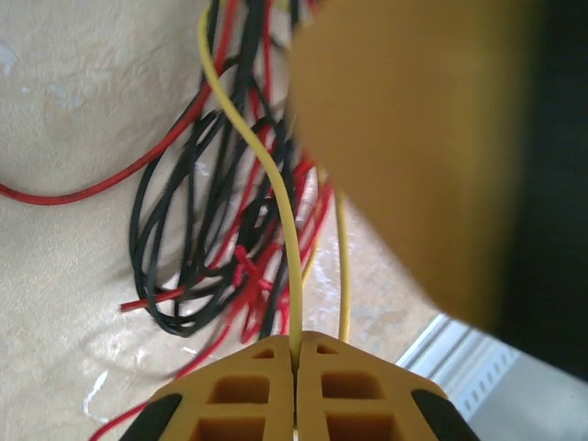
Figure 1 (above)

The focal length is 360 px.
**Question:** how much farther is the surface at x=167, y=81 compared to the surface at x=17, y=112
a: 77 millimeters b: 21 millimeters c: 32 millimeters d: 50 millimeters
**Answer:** b

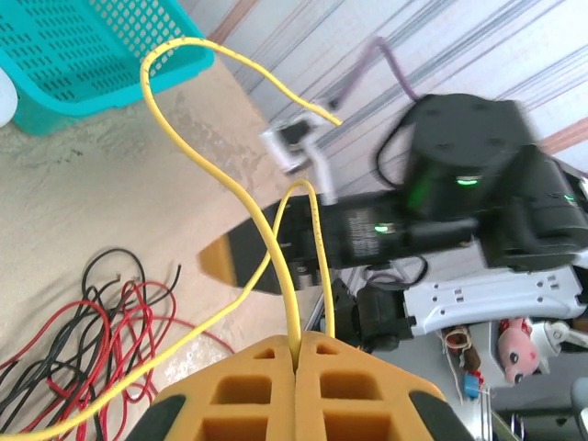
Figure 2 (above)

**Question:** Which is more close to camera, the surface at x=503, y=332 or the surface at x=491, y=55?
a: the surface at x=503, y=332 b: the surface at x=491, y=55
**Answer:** b

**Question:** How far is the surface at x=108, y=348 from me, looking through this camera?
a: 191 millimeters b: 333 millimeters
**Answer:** b

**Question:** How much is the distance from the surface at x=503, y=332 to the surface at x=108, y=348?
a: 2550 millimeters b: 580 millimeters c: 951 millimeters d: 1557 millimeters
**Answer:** c

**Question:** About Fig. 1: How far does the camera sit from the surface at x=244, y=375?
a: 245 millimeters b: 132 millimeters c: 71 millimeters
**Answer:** c

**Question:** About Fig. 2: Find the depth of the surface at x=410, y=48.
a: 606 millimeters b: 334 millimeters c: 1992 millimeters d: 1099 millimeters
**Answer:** a

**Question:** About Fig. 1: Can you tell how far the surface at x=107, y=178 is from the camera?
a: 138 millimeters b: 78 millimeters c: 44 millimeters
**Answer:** a

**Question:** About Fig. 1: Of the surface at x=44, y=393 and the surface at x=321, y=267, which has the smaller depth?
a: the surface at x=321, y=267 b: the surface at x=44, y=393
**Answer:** b

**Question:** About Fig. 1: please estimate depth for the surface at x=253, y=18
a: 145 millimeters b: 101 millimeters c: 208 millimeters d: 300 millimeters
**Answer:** a

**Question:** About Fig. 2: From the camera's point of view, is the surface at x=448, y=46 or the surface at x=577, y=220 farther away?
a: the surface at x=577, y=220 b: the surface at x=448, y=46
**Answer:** b

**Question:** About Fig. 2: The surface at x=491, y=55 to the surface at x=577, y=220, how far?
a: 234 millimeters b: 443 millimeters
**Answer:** b

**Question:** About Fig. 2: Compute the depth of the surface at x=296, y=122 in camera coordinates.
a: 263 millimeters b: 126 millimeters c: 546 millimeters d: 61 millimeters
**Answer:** a

